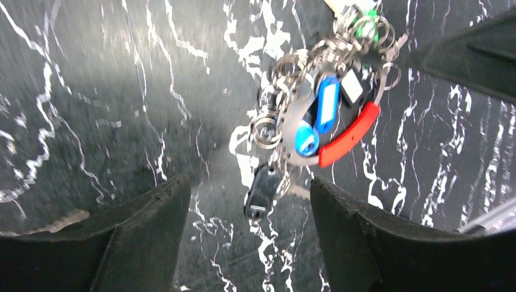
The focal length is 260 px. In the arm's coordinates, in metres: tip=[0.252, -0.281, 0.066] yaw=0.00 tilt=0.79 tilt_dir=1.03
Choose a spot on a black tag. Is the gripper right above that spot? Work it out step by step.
Black tag: at (268, 176)
Where the gripper would land: (218, 159)
Offset right in the picture: about 0.042 m
Offset up in the picture: about -0.019 m
Picture right, in the arm's axes = (cos(yaw), sin(yaw)) = (cos(0.00), sin(0.00)) = (1.000, 0.000)
Picture up, in the arm's axes = (-sin(yaw), cos(yaw)) = (0.000, 1.000)
Move = offset right * picture right + offset up * picture up = 0.042 * (1.000, 0.000) + (-0.019) * (0.000, 1.000) = (0.042, -0.019) m
Target = tip + move = (0.252, -0.281) + (0.042, -0.019) = (0.294, -0.300) m
Length of the move = sqrt(0.042^2 + (-0.019)^2) = 0.046 m
Lined up (within 0.02 m)? 0.046 >= 0.02, so no
